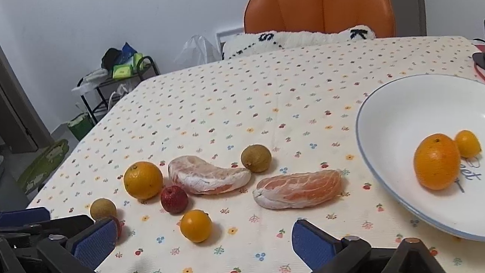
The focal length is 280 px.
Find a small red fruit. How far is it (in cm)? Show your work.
Location: (175, 200)
Endpoints: (160, 199), (188, 199)
Size in pixels = 188 - 160 = 28 px
Physical size ~ 2.4 cm
Distance from the camera = focal length * physical size / size in pixels = 280 * 2.4 / 28 = 24.0 cm
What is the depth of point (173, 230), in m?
0.233
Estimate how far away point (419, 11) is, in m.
1.150
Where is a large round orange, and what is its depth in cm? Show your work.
Location: (143, 179)
Endpoints: (125, 189), (160, 171)
Size in pixels = sqrt((160 - 125)**2 + (189 - 171)**2) = 39 px
Physical size ~ 3.9 cm
Distance from the camera = focal length * physical size / size in pixels = 280 * 3.9 / 39 = 28.0 cm
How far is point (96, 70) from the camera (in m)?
2.107
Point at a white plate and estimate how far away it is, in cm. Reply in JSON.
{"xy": [406, 109], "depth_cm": 21.9}
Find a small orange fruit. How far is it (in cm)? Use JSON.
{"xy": [438, 154], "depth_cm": 14.6}
